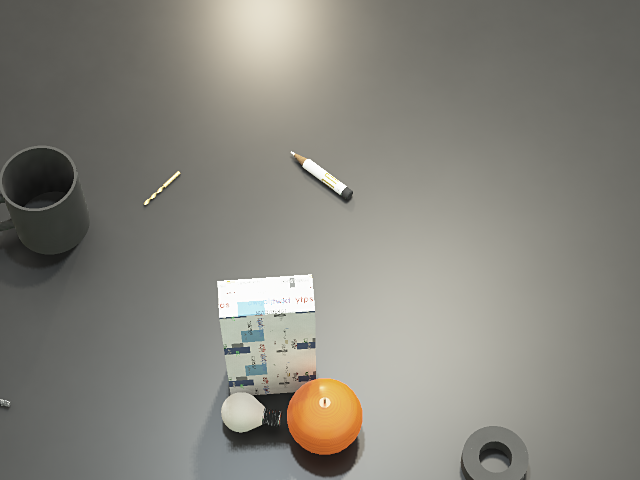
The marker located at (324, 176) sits 149cm from the camera.
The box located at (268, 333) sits 125cm from the camera.
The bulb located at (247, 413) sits 132cm from the camera.
